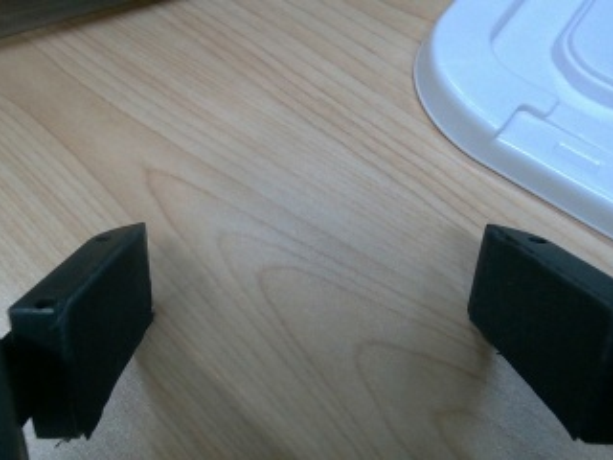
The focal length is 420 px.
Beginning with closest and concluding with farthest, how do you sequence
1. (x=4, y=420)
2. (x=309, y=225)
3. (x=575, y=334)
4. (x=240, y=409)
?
(x=4, y=420) < (x=575, y=334) < (x=240, y=409) < (x=309, y=225)

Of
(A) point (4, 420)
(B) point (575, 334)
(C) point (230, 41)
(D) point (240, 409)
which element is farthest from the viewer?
(C) point (230, 41)

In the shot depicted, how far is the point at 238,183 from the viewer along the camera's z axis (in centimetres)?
11.9

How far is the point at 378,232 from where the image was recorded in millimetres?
114

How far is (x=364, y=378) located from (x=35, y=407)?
66 mm

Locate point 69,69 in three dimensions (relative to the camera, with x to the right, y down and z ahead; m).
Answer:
(-0.082, -0.055, 0.136)

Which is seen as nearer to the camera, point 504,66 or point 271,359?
point 271,359

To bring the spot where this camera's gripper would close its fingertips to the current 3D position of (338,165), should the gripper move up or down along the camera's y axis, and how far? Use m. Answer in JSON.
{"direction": "up", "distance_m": 0.025}

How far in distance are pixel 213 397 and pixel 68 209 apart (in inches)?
2.60

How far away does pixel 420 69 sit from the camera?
13.8 cm

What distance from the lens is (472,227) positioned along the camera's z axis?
0.383ft

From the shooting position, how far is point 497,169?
4.95 inches

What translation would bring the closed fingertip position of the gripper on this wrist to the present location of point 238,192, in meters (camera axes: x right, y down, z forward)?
(-0.018, -0.017, 0.005)

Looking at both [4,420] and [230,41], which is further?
[230,41]

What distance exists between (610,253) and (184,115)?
126mm

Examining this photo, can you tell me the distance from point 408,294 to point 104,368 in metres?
0.071

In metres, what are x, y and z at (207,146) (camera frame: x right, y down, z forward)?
(-0.030, -0.025, 0.124)

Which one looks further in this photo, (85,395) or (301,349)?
(301,349)

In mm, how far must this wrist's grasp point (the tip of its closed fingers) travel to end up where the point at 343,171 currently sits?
28

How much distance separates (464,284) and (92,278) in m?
0.086

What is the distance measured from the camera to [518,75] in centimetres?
13.0

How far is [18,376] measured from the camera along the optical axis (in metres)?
0.058

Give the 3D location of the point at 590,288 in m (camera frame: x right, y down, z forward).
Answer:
(0.043, 0.009, 0.068)

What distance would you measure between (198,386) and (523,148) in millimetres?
105

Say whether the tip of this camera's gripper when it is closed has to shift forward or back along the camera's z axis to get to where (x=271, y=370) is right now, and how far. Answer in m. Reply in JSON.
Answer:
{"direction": "back", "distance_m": 0.017}

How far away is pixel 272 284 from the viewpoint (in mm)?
105

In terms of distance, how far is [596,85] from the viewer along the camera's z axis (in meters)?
0.132
